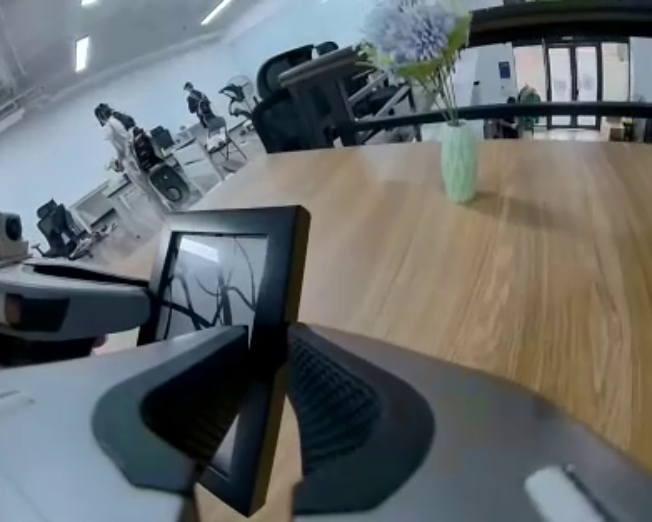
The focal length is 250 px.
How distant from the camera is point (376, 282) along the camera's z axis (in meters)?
0.348

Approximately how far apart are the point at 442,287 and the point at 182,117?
19.340ft

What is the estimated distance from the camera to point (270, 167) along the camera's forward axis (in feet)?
2.572

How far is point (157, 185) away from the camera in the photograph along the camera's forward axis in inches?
79.00

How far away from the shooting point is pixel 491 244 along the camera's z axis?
1.060 feet

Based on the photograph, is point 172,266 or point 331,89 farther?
point 331,89

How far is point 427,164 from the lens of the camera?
19.55 inches

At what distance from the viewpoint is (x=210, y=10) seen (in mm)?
3159

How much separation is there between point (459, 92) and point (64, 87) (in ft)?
21.915

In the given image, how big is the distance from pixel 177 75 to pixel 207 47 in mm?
1052

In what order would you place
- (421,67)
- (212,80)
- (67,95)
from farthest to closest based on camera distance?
(212,80)
(67,95)
(421,67)

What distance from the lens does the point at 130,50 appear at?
2925 millimetres

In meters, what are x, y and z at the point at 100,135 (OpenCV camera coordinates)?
(-4.307, -2.256, 3.232)

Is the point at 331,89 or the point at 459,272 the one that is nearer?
the point at 459,272

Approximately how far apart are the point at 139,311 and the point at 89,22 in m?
5.319

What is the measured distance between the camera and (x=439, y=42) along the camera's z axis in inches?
7.30

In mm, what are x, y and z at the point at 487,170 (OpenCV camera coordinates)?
(304, -149, 420)

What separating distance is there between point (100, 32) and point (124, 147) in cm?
335.3

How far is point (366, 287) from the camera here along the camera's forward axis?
13.67 inches

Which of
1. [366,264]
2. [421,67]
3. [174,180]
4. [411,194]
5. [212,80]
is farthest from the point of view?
[212,80]

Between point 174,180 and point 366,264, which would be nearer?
point 366,264

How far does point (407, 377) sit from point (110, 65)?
620.3 centimetres

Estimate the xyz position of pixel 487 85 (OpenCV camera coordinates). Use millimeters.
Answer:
(3331, -3139, 3877)
